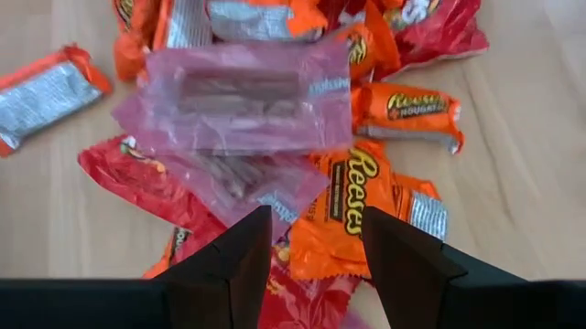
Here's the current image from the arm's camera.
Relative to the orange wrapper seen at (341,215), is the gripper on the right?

No

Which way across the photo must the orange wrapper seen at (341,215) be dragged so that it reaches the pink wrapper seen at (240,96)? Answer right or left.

Left

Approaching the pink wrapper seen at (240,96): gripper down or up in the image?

Up

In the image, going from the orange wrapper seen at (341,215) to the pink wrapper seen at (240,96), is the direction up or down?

Up

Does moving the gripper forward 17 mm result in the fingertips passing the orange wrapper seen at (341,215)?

No

